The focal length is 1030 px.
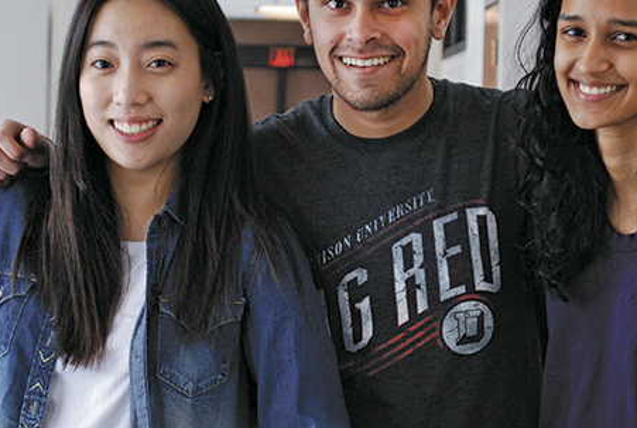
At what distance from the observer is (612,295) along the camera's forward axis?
1.38m

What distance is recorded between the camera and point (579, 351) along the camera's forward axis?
1403 millimetres

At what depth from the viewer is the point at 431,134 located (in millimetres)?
1598

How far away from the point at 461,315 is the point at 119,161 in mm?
536

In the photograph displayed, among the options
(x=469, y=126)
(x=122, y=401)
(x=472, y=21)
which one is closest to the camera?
(x=122, y=401)

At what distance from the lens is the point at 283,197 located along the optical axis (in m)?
1.58

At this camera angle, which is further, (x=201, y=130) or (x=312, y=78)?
(x=312, y=78)

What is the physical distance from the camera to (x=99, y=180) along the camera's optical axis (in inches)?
57.7

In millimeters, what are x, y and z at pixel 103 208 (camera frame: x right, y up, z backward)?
(-297, 8, -1439)

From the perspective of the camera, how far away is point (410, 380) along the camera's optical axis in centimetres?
149

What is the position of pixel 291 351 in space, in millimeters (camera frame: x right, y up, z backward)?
(-34, -177, -1335)

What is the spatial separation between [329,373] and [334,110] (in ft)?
1.54

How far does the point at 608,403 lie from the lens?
135 cm

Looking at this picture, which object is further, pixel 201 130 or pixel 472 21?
pixel 472 21

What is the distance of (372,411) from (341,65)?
1.71ft

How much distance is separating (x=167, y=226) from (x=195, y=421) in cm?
26

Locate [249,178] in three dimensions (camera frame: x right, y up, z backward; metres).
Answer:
(-0.10, 0.05, -1.46)

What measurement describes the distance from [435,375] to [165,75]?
1.87 ft

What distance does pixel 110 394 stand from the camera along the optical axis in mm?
1349

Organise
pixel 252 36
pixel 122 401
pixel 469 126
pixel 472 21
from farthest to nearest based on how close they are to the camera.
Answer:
pixel 252 36
pixel 472 21
pixel 469 126
pixel 122 401

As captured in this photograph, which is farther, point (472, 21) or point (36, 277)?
point (472, 21)

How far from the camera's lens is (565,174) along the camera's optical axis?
148cm

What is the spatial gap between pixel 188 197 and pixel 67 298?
0.69 feet
